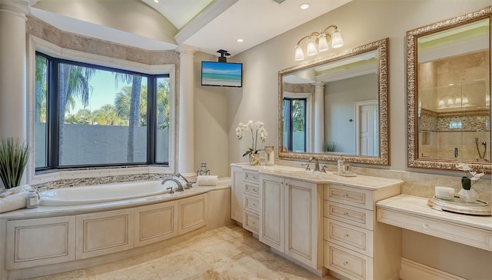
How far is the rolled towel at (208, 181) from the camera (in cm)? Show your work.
Edge pixels: (196, 180), (218, 180)
Real size ≈ 32.0 cm
Apparent size = 218 - 196 = 22 px
Focal length ≈ 230 px
Distance = focal length · real size / apparent size = 230 · 32.0 / 22 = 334.5 cm
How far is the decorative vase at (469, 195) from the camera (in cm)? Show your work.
Edge pixels: (458, 195), (478, 195)
Real size ≈ 13.8 cm
Apparent size = 478 - 458 = 20 px
Distance = focal length · real size / apparent size = 230 · 13.8 / 20 = 158.7 cm
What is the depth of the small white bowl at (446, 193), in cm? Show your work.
Edge pixels: (434, 192), (454, 193)
Real size ≈ 15.0 cm
Apparent size = √((454 - 434)² + (193 - 192)²) = 20 px
Distance = focal length · real size / apparent size = 230 · 15.0 / 20 = 172.5 cm
